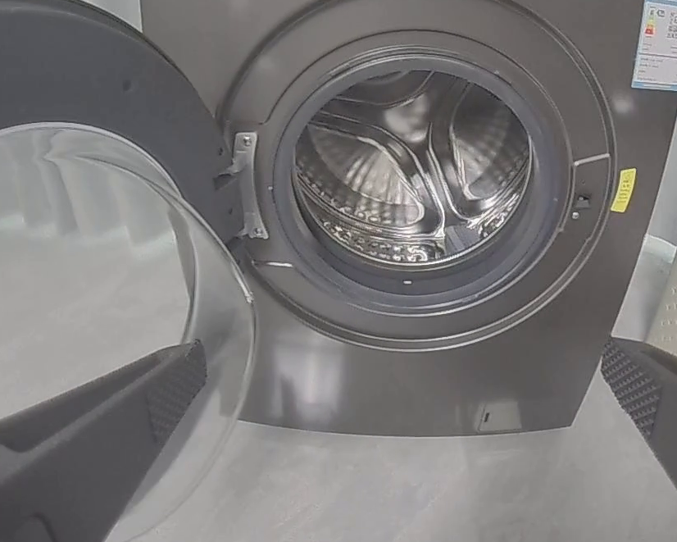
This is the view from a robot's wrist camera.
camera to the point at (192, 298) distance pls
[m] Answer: The point at (192, 298) sits about 0.418 meters away.
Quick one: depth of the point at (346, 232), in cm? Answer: It's about 62.2 centimeters away.
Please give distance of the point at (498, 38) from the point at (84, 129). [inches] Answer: 14.5 inches or so.
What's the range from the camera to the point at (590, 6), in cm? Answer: 30.2 centimeters from the camera.
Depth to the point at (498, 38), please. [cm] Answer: I'd estimate 34.4 centimeters.
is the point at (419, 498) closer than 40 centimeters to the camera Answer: No
